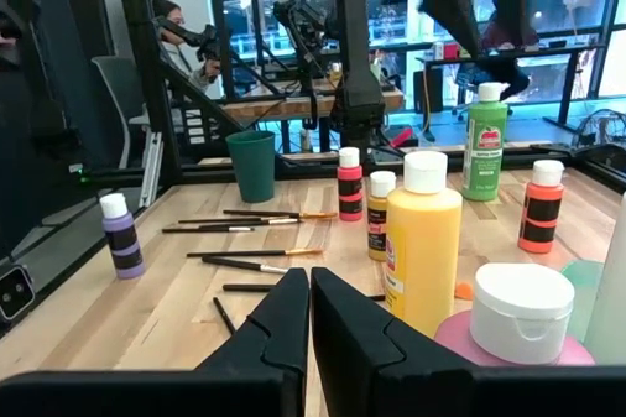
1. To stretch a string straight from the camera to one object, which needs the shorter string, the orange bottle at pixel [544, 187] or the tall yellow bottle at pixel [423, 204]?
The tall yellow bottle
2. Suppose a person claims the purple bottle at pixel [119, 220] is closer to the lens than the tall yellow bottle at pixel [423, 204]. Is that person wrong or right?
Wrong
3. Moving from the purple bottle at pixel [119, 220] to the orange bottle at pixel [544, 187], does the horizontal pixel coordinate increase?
Yes
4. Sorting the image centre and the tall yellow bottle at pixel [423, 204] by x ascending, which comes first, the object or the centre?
The centre
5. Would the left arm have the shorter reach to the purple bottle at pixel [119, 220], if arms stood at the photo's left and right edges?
Yes
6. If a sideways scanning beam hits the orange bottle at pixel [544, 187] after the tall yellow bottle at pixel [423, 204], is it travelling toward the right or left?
Right
